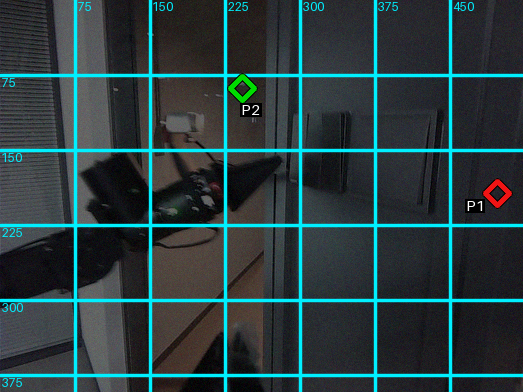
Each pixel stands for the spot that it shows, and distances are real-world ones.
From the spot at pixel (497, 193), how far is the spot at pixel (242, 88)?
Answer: 223.7 cm
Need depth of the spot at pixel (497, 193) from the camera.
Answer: 29.3 cm
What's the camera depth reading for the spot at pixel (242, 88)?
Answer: 239.4 cm
